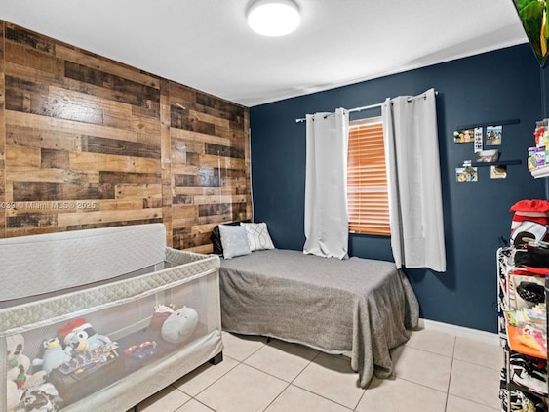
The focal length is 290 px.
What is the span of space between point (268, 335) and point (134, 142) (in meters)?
2.17

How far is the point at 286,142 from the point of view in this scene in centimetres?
371

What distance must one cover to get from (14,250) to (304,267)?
219cm

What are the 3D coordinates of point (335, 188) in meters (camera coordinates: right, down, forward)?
(0.70, -0.19, 3.23)

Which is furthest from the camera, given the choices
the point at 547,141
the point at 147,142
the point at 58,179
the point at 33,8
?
the point at 147,142

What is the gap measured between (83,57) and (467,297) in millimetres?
3940

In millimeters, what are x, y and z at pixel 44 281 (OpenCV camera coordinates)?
(-1575, 518, 2030)

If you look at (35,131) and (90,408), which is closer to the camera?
(90,408)

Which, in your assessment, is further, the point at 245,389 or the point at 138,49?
the point at 138,49

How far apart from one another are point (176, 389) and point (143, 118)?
7.69ft

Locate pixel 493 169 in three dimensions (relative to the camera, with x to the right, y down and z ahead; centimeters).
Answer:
(191, -32, 245)

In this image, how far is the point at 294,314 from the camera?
96.7 inches

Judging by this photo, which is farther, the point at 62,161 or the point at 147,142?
the point at 147,142

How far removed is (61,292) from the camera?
213cm

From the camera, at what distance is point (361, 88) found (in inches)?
123

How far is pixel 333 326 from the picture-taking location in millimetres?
2229

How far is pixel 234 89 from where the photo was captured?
3351mm

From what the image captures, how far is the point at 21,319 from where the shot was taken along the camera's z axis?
1.39m

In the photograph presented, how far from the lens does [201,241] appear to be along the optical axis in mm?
3390

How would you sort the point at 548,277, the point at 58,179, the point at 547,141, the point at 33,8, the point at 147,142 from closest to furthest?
the point at 548,277 → the point at 547,141 → the point at 33,8 → the point at 58,179 → the point at 147,142

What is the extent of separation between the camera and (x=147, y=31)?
2.16 m

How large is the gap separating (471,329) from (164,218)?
312 cm

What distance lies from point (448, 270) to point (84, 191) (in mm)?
3292
